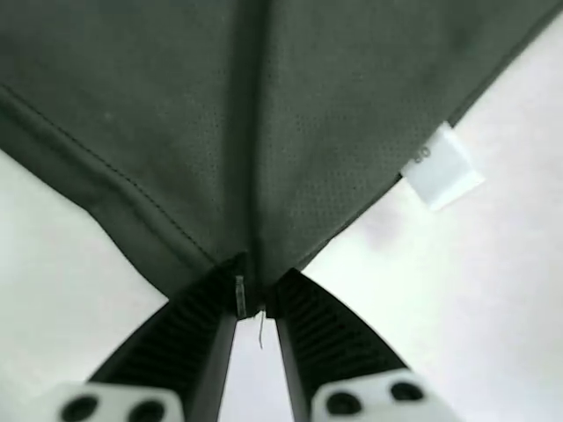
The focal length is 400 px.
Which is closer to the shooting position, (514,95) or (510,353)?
(514,95)

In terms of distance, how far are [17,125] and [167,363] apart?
3.97 inches

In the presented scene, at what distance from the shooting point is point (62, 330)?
0.157 metres

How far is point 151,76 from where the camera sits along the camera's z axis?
0.129 meters

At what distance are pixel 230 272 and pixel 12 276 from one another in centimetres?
9.3

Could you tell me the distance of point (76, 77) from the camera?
0.130m

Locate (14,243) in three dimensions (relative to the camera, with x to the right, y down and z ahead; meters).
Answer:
(-0.099, 0.012, 0.147)

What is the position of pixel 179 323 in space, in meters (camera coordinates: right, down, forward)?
(-0.025, 0.027, 0.097)

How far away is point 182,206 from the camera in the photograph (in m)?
0.135

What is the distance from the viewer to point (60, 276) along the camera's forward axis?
0.493 feet

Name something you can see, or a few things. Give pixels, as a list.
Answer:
- white label (440,164)

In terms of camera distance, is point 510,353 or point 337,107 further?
point 510,353

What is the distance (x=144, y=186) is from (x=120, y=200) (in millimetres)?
10

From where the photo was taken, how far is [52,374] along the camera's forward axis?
0.164 metres

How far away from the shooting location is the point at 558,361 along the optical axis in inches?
5.83

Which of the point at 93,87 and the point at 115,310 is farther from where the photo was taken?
the point at 115,310

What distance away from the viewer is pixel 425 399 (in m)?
0.074

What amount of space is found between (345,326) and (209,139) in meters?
0.074
